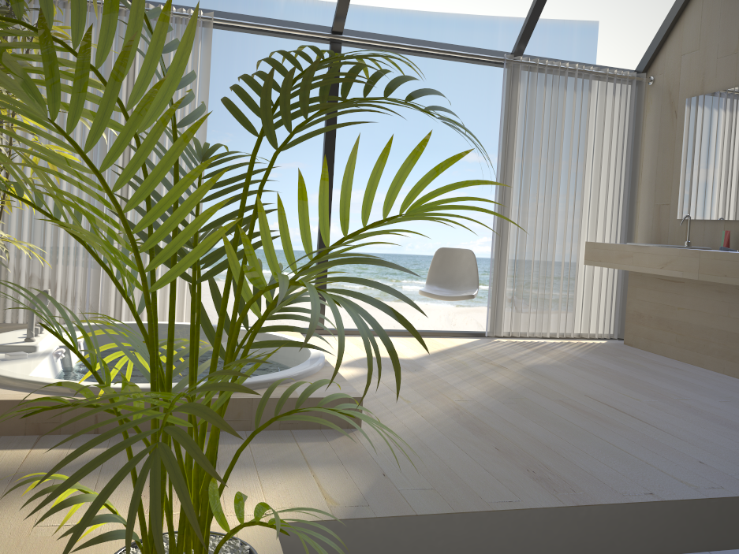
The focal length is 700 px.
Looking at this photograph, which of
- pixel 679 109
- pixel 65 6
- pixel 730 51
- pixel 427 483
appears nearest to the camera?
pixel 427 483

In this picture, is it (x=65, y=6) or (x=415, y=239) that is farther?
(x=415, y=239)

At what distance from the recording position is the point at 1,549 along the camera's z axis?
1662 mm

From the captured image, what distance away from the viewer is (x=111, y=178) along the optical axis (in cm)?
440

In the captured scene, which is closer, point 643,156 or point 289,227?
point 643,156

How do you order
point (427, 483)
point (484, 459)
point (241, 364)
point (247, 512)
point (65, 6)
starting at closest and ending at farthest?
point (241, 364) → point (247, 512) → point (427, 483) → point (484, 459) → point (65, 6)

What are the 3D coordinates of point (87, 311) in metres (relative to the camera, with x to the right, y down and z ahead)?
(-1.77, 0.22, 4.43)

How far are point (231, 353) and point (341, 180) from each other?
14334mm

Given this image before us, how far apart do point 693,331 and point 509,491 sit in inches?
118

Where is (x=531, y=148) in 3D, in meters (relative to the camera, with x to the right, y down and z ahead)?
(1.20, -0.95, 5.10)

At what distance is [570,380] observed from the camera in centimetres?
394

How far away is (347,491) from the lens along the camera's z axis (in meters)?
2.13

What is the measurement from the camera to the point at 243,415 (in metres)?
2.65

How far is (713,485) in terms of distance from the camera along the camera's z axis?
7.80 ft

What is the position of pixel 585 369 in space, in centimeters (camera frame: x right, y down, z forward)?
(131, 56, 426)

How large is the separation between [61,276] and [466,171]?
39.0 ft

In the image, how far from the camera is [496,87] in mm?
15153

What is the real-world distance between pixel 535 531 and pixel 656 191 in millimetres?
3852

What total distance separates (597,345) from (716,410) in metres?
1.83

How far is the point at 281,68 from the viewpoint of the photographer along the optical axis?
1255 mm

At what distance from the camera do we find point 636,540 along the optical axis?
2187 mm

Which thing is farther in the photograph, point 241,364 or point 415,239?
point 415,239

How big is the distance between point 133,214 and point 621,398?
10.1 ft
